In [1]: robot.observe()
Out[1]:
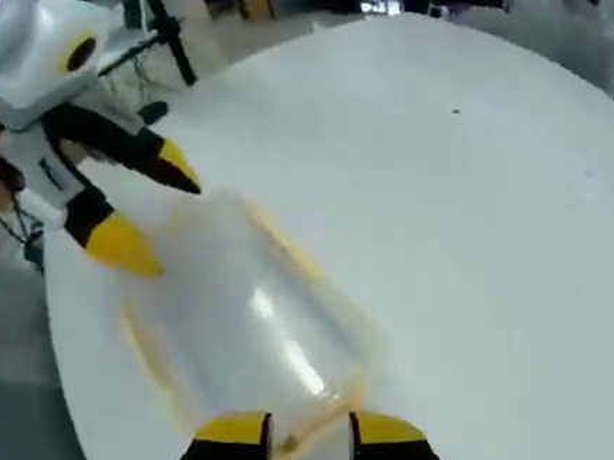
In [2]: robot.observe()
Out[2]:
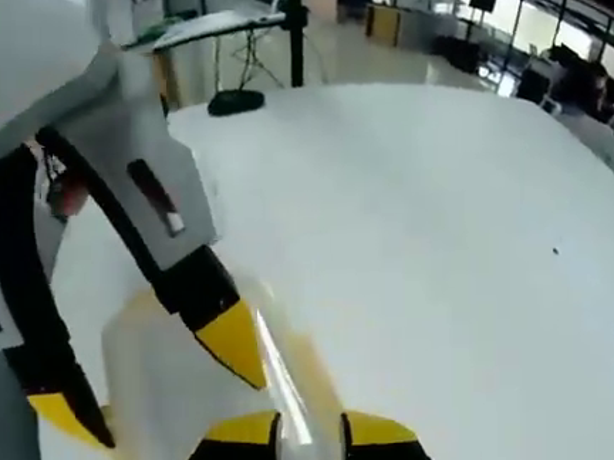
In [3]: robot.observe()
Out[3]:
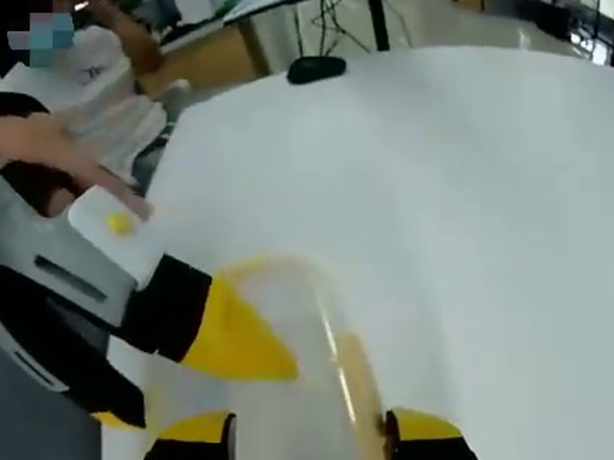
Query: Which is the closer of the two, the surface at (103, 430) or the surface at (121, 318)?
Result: The surface at (121, 318).
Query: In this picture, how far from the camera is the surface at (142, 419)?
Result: Around 11.5 centimeters.
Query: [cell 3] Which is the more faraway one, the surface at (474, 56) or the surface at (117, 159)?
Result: The surface at (117, 159).
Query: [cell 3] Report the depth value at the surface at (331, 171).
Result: Around 30.7 centimeters.
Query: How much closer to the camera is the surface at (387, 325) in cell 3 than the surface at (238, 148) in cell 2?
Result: 20.4 centimeters.
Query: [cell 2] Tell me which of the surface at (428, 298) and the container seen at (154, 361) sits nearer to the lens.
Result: The container seen at (154, 361).
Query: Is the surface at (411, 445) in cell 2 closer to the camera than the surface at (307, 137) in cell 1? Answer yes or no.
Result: Yes.
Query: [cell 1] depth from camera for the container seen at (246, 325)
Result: Around 22.4 centimeters.
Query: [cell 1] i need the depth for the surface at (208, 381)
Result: Around 20.0 centimeters.
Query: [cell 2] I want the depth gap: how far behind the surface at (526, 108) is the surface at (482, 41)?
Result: Around 258.0 centimeters.
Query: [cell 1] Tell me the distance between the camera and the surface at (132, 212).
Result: Around 34.0 centimeters.
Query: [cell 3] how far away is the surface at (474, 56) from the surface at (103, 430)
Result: Around 77.2 centimeters.
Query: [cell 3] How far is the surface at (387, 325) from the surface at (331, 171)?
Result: Around 17.1 centimeters.
